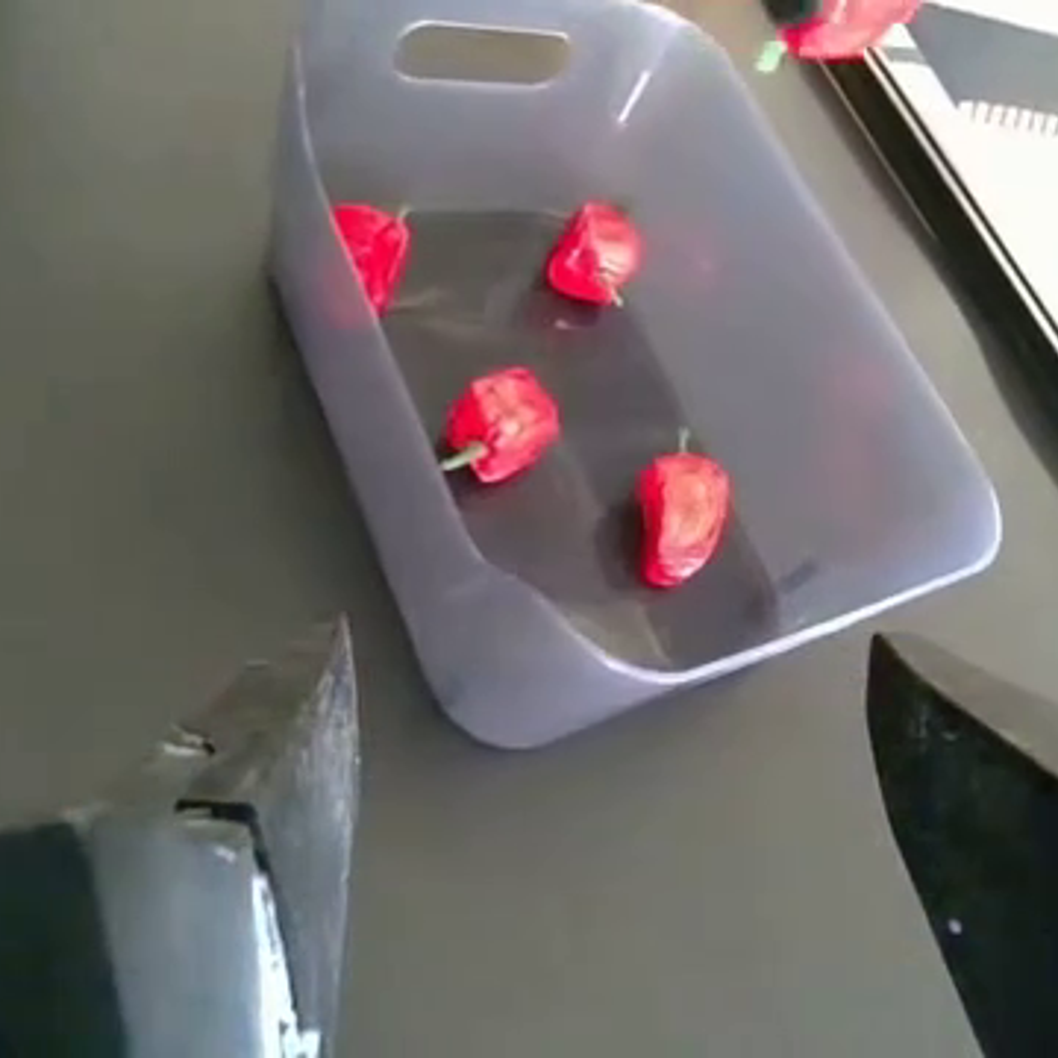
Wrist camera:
With the gripper opened to 7 cm, will the red pepper seen at column 501, row 421 fit between the fingers?
=> yes
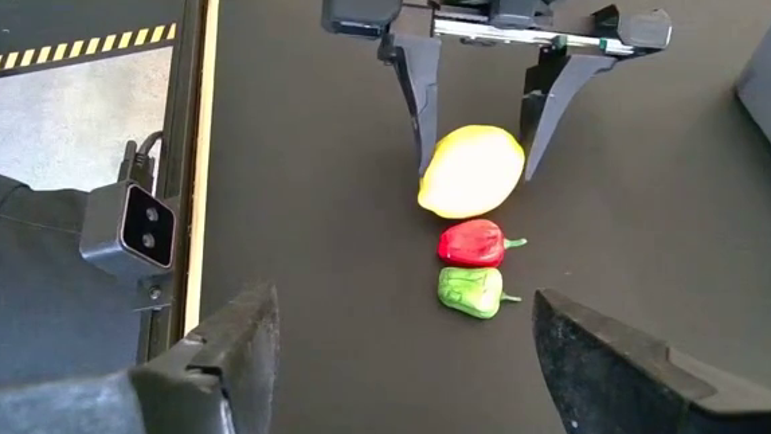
With the gripper opened to 12 cm, will the yellow lemon fit between the fingers?
=> yes
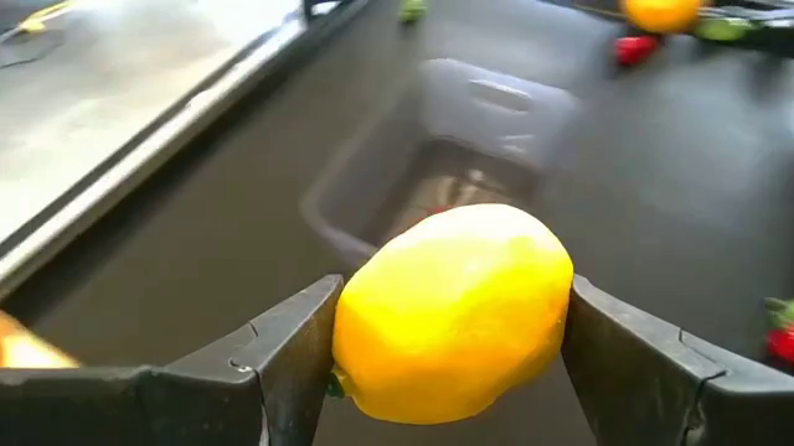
With the gripper opened to 2 cm, will the lemon seen at column 453, row 305 fit between the fingers?
=> no
